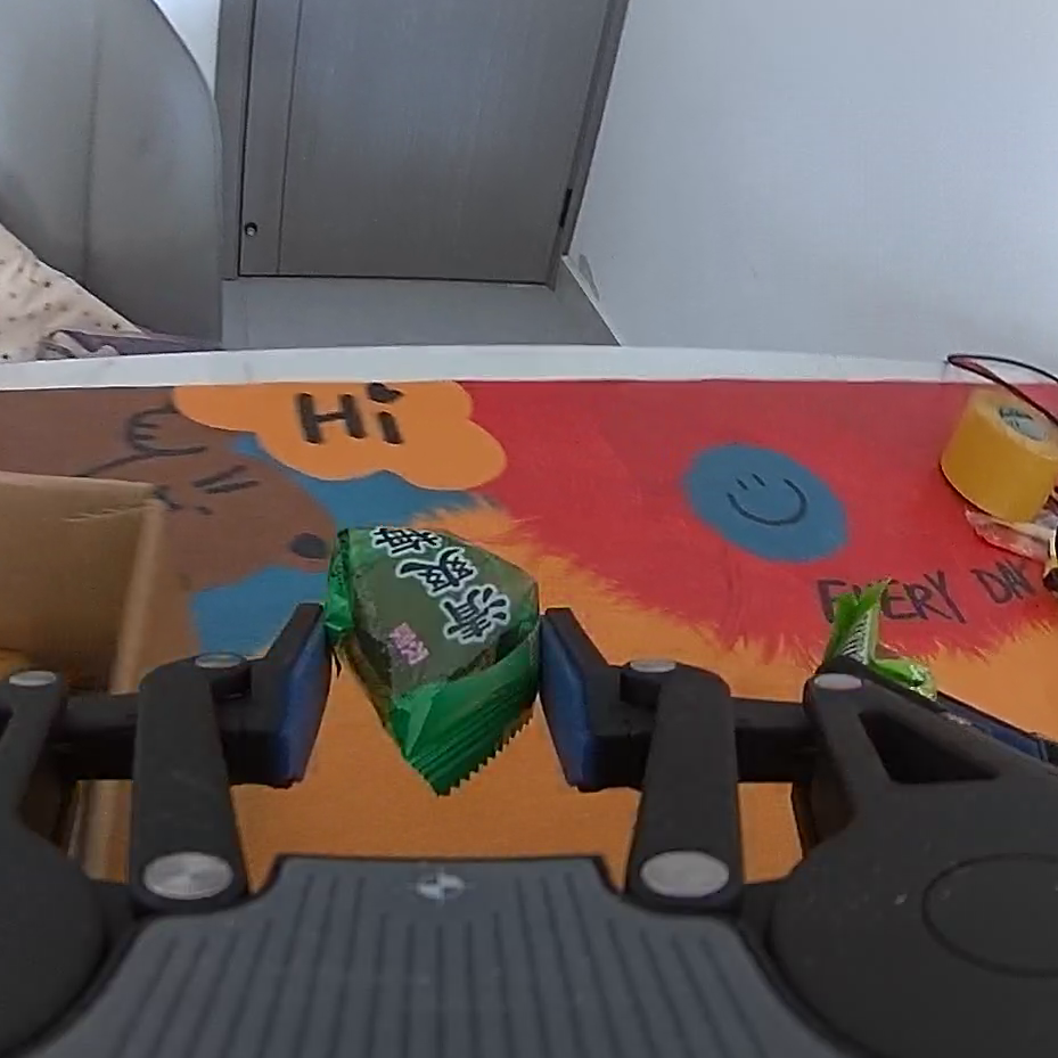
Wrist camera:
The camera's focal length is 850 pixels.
Which is the shorter object by length in real life, the dark green snack packet near (431, 621) or the yellow tape roll near (1006, 457)? Return JSON.
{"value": "dark green snack packet"}
Locate the yellow tape roll near (1006, 457) first; is the dark green snack packet near (431, 621) on its left or right side in the image? Return JSON.
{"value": "left"}
To get to the dark green snack packet near (431, 621), what vertical direction in the photo does the yellow tape roll near (1006, 457) need to move in? Return JSON.
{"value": "down"}
Imagine the robot picked up the dark green snack packet near (431, 621) and placed it at the yellow tape roll near (1006, 457). Would it have moved the object closer to the camera or farther from the camera? Return JSON.
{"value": "farther"}
